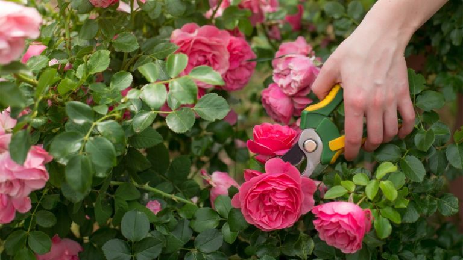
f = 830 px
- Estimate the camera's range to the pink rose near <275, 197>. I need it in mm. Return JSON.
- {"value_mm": 945}
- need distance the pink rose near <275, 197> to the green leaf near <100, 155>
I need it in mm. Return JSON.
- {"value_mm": 213}
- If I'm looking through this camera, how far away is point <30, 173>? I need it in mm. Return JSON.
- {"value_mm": 865}
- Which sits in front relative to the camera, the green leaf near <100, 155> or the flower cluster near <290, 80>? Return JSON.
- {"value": "green leaf"}
